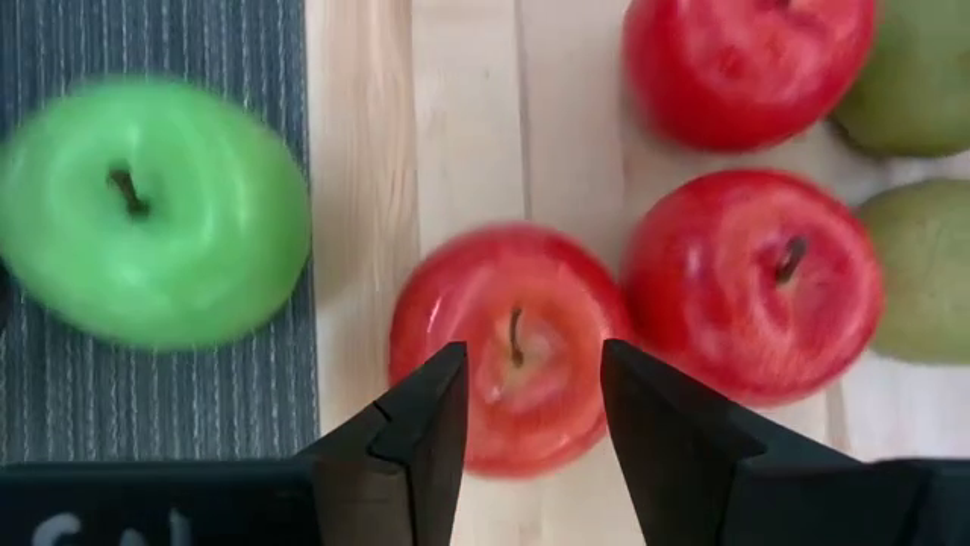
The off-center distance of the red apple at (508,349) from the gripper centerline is five millimetres to the left.
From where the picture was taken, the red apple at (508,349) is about one hundred thirty-four millimetres away.
